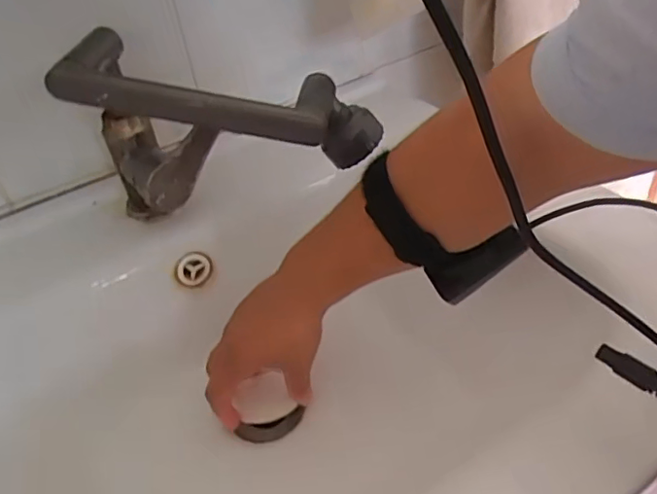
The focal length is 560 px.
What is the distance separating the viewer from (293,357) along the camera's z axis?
407 mm

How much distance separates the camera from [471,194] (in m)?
0.347

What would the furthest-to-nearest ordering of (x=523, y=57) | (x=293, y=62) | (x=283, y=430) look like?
1. (x=293, y=62)
2. (x=283, y=430)
3. (x=523, y=57)

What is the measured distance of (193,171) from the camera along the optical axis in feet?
1.506

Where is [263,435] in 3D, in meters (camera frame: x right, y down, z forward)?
(-0.054, 0.157, 0.470)

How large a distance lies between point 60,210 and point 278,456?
294mm

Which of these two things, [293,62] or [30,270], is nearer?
[30,270]

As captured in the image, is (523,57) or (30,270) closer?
(523,57)

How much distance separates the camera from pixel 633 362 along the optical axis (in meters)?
0.265

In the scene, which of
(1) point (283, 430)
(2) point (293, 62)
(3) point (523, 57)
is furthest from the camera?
(2) point (293, 62)

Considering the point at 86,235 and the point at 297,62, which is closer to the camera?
the point at 86,235

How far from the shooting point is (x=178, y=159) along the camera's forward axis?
446mm

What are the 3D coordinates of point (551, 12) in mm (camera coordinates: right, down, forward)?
(219, -230, 552)

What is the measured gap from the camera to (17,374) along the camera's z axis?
46.1 centimetres

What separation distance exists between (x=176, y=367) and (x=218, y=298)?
0.070m

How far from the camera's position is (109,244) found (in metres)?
0.497

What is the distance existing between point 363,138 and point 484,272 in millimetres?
137

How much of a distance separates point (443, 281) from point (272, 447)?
20.5 cm

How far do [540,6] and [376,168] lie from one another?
31.0 centimetres

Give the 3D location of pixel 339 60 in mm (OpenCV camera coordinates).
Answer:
(12, -205, 619)

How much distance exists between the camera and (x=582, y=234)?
1.368 feet

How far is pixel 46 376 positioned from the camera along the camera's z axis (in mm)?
467

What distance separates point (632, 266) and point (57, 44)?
1.775ft
